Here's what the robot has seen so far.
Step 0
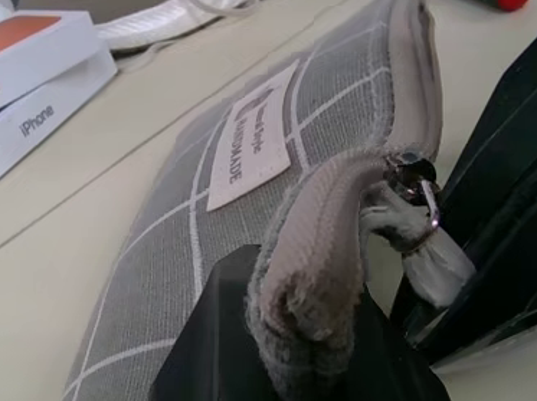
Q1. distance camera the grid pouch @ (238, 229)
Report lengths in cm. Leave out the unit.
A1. 12.1

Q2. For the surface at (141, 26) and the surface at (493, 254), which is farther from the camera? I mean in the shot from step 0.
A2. surface at (141, 26)

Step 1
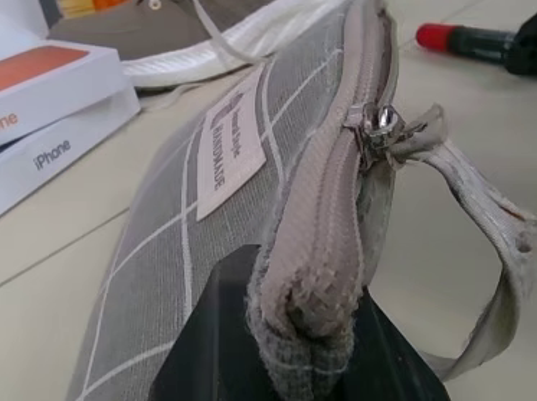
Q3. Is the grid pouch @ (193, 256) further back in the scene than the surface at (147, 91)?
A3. No.

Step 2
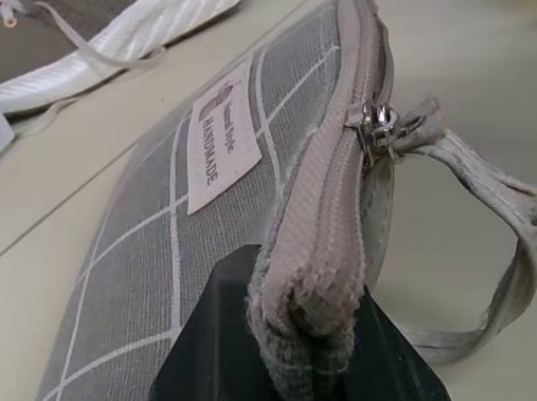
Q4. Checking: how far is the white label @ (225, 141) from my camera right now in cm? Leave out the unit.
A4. 14.5

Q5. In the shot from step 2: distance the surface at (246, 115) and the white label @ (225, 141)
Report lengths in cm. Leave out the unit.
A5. 0.9

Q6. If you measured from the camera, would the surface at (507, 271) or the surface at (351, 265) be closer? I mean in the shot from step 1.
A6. surface at (351, 265)

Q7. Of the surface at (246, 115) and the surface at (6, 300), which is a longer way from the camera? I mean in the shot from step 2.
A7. surface at (6, 300)

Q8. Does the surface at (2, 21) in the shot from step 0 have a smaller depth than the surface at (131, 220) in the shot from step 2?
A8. No.

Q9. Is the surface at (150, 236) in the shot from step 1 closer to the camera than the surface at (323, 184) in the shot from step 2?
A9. No.

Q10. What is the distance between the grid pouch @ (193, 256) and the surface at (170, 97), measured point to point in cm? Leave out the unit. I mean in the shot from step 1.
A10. 29.5

